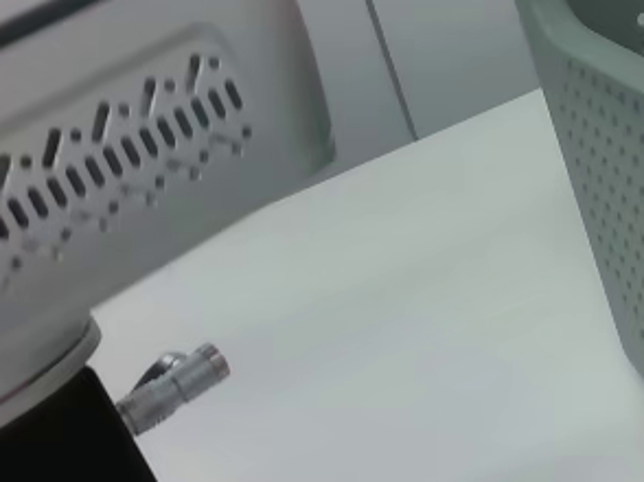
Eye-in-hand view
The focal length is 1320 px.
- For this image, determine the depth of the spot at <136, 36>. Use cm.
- Approximately 23.8 centimetres.
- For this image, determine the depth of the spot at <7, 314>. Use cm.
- Approximately 24.0 centimetres.
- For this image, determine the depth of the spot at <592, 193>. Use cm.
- Approximately 42.6 centimetres.
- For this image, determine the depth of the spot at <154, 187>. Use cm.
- Approximately 24.5 centimetres.
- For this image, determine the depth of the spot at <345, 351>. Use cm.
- Approximately 57.2 centimetres.
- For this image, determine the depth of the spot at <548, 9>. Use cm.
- Approximately 38.0 centimetres.
